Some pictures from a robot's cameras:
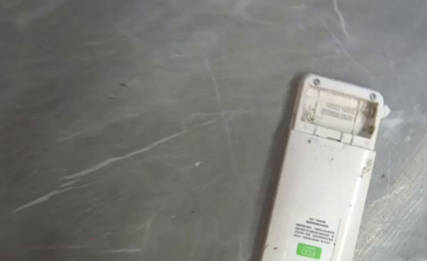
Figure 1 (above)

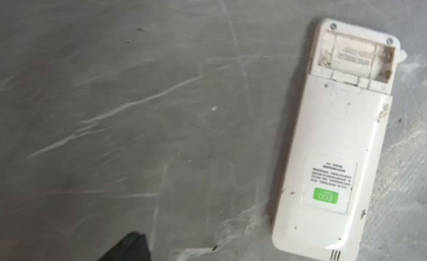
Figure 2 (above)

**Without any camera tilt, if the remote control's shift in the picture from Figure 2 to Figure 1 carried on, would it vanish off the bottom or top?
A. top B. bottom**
B

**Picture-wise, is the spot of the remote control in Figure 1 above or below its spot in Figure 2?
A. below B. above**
A

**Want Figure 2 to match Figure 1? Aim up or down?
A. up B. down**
A

